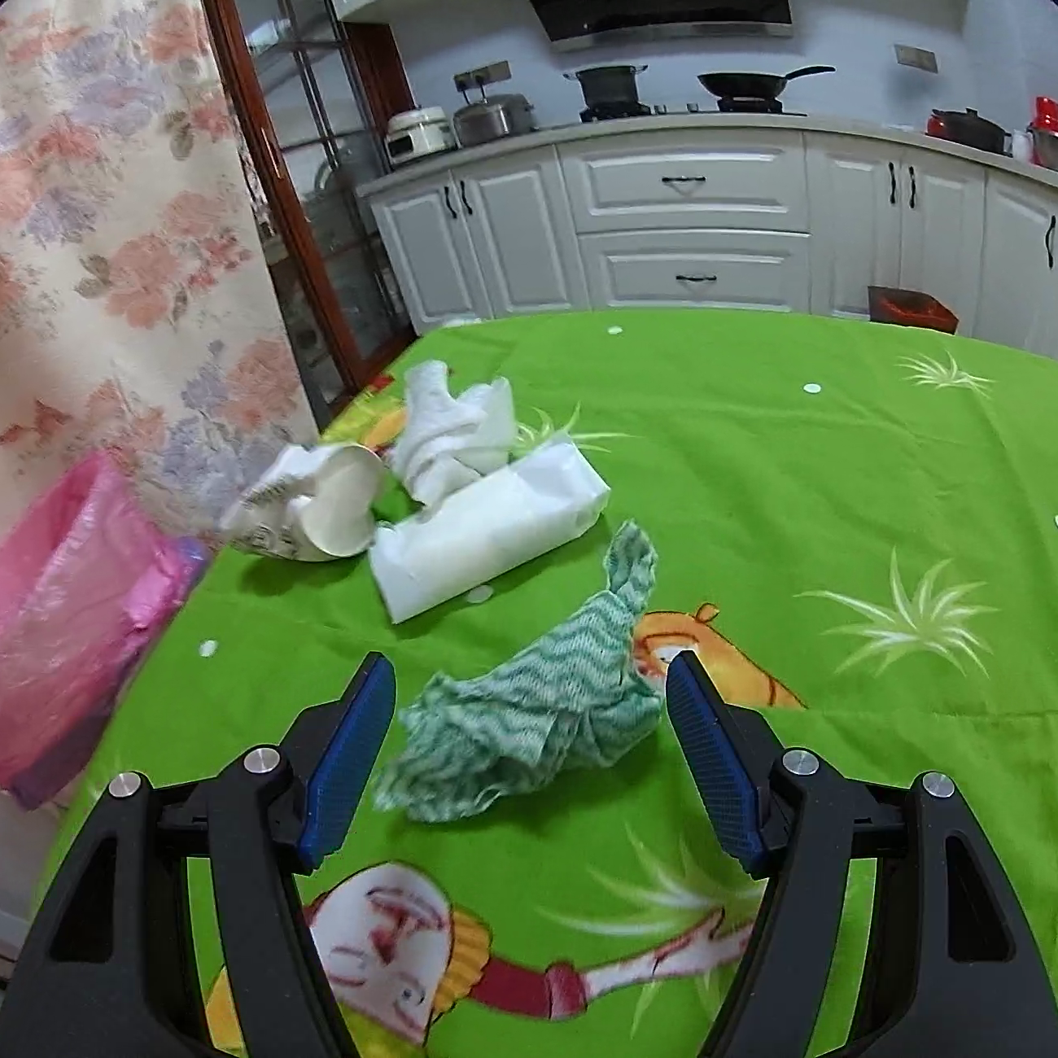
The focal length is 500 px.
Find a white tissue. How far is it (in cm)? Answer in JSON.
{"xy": [452, 439], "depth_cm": 20.5}
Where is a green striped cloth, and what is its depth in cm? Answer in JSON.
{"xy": [548, 700], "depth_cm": 11.7}
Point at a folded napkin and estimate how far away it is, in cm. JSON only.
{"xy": [493, 523], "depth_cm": 18.5}
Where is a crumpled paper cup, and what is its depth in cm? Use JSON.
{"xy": [320, 512], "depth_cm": 20.3}
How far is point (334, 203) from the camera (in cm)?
162.1
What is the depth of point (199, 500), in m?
0.479
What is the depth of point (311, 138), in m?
1.391
